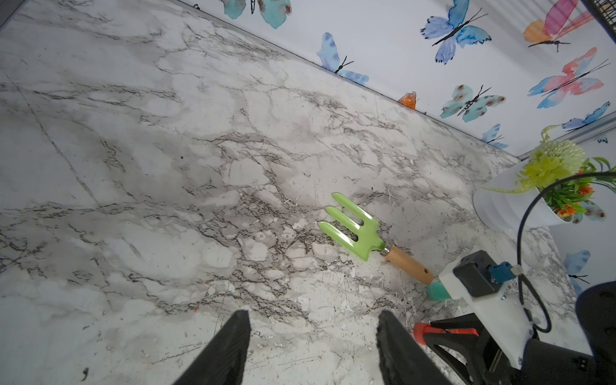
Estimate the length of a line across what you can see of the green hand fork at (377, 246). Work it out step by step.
Actual size: about 18.9 cm
Edge pixels: (325, 207), (428, 284)
Apparent size = sqrt((428 - 325)^2 + (284 - 207)^2) = 129 px
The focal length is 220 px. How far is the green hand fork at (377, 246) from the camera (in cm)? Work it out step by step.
Distance from the camera = focal length * actual size / apparent size = 220 * 18.9 / 129 = 32.2 cm
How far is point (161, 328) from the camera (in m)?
0.203
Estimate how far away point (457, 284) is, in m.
0.212
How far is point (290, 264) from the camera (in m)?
0.272
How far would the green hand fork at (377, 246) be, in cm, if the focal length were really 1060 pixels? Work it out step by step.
Distance from the camera = focal length * actual size / apparent size = 1060 * 18.9 / 129 = 155.3 cm
